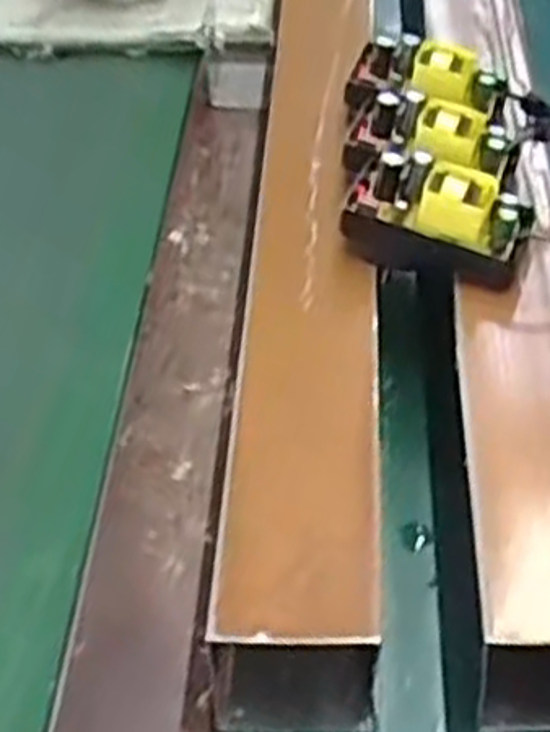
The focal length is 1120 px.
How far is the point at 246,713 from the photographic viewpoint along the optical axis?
356 mm

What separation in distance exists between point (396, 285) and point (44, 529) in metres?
0.161

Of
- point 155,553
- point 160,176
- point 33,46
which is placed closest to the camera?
point 155,553

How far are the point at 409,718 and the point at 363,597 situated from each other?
5.7cm

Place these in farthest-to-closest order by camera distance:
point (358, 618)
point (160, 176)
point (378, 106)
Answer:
1. point (160, 176)
2. point (378, 106)
3. point (358, 618)

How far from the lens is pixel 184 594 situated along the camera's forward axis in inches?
15.26

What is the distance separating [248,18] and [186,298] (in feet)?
0.788

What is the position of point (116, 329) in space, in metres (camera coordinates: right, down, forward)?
(-0.069, -0.016, 0.496)

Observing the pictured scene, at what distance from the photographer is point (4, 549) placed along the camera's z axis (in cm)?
41.1

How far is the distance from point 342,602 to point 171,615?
8.0 cm

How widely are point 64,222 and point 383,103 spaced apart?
0.176 metres

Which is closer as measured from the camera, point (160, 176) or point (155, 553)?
point (155, 553)

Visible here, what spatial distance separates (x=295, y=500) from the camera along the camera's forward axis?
0.347 metres

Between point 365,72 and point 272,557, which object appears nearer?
point 272,557

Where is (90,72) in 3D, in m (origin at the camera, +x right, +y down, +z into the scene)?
(-0.108, -0.173, 0.667)

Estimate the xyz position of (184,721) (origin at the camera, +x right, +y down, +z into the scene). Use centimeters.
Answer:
(-2.8, 11.0, 35.3)

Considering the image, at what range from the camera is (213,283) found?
1.683 feet

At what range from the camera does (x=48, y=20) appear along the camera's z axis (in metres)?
0.678

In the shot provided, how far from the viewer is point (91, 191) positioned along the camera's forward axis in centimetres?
56.9

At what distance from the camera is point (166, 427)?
44.7cm

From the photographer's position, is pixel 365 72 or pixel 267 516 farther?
pixel 365 72

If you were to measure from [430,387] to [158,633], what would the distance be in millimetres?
143

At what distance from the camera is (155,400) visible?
1.503 ft
